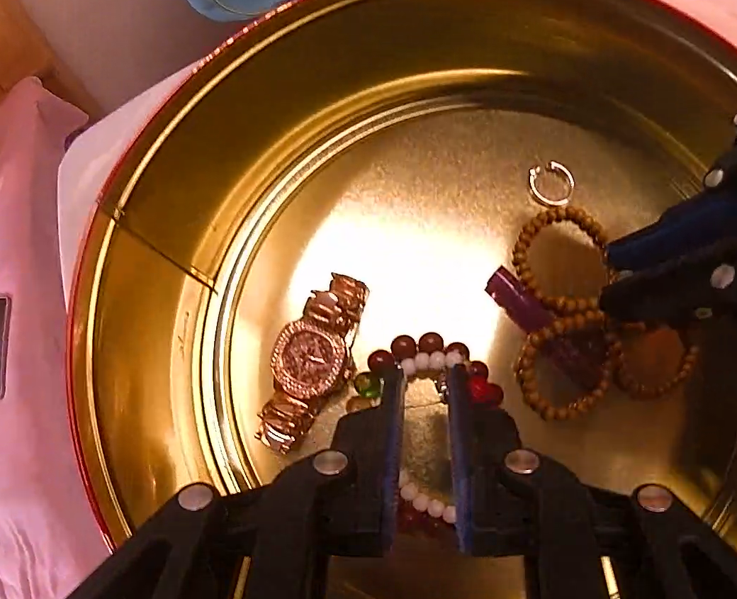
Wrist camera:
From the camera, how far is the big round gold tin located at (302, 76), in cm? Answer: around 16.0 cm
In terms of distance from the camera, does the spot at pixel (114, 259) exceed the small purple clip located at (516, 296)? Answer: no
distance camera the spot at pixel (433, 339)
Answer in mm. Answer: around 163 mm
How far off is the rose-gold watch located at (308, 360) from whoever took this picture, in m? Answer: around 0.162 m
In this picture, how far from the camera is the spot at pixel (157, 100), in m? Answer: around 0.235 m
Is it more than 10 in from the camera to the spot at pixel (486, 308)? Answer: no
